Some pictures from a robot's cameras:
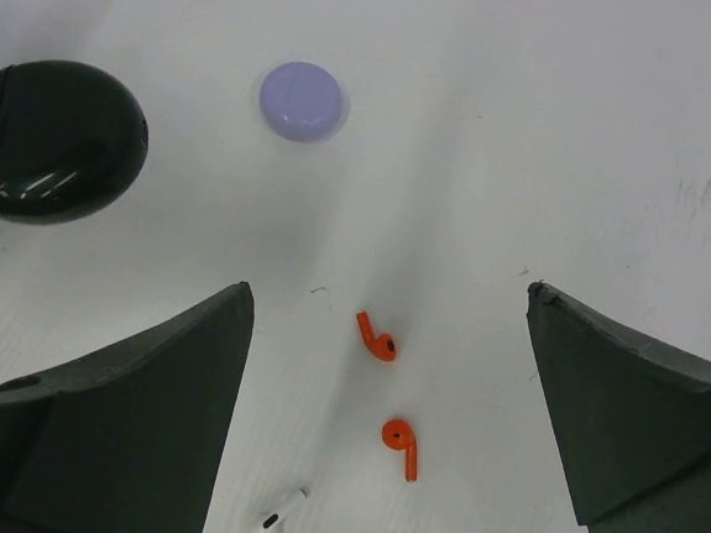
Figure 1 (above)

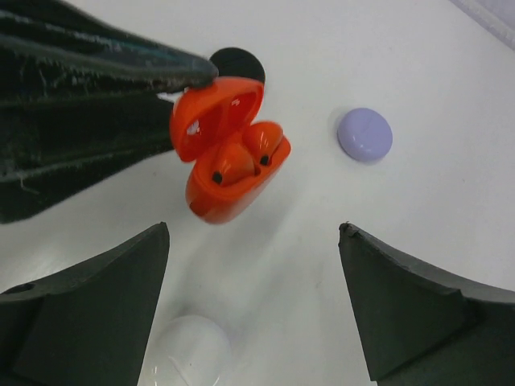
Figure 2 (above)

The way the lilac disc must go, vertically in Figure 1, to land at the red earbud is down.
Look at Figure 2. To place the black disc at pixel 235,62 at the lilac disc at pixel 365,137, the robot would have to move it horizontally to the right in the image.
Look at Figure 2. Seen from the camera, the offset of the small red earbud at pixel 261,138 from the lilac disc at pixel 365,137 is 8.9 centimetres left, 2.8 centimetres down and 14.8 centimetres back.
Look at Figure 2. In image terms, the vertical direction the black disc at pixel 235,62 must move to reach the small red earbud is down.
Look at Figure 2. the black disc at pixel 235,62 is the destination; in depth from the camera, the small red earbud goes farther
